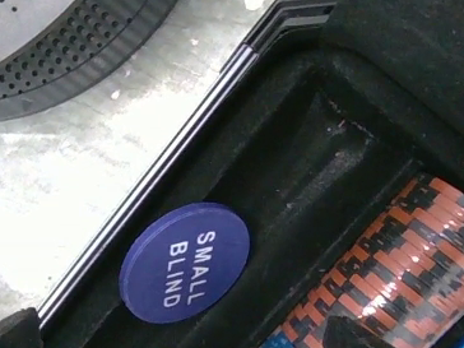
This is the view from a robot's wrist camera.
Estimate how far from the lens the blue round button is. Reply in plain English. -> 18.0 centimetres, roughly.
3 centimetres of clearance, enough for the blue round button? -> No.
